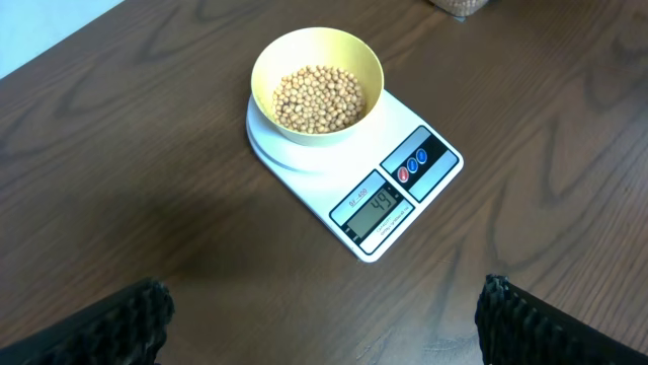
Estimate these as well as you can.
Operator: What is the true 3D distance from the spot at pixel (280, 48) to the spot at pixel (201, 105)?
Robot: approximately 12.9 centimetres
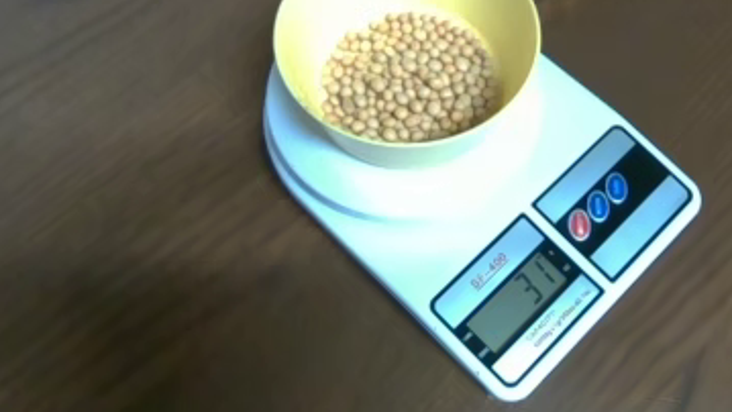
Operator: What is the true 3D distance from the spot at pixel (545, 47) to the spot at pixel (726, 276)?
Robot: approximately 16.5 centimetres
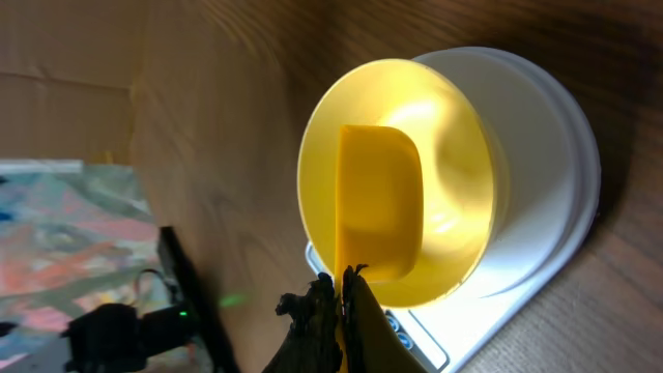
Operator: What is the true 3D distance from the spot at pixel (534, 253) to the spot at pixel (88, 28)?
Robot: approximately 88.4 centimetres
